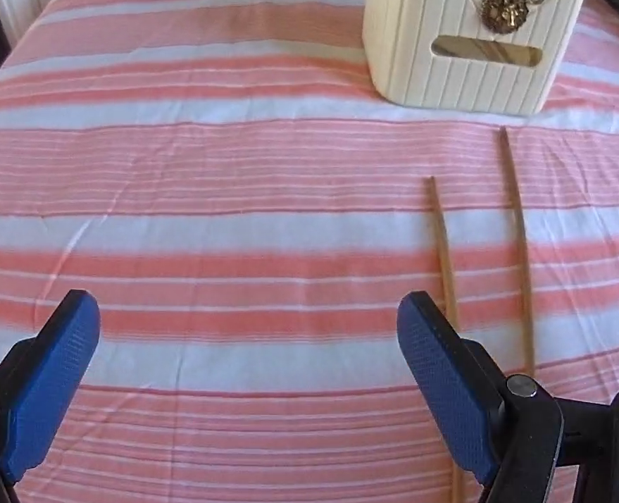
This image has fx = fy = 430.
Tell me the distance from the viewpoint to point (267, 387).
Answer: 20.2 cm
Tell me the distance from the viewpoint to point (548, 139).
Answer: 31.6 cm
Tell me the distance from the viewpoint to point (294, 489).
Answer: 17.6 cm
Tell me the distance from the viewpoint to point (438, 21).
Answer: 26.0 cm
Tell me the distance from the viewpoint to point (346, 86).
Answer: 33.1 cm
